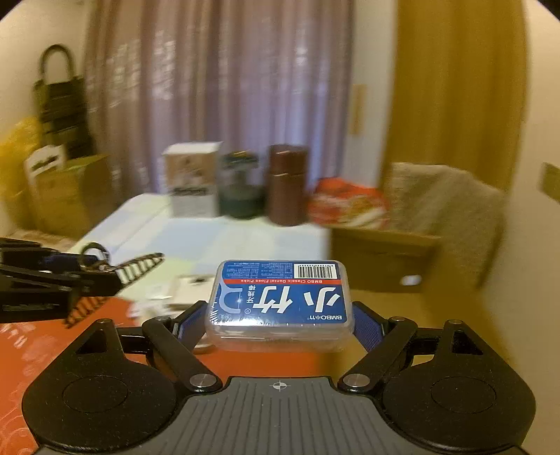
**With the cardboard box at pixel [74, 196] as reference, pick right or left: where is the plastic case at pixel [265, 305] in the image?
(A) right
(B) left**
(A)

**versus the cardboard box at pixel [74, 196], is the plastic case at pixel [265, 305] farther or closer in camera depth?
(A) farther
(B) closer**
(B)

**To bring the plastic case at pixel [265, 305] over to the cardboard box at pixel [74, 196], does the robot need to move it down or up in the image?
(A) down
(B) up**
(B)

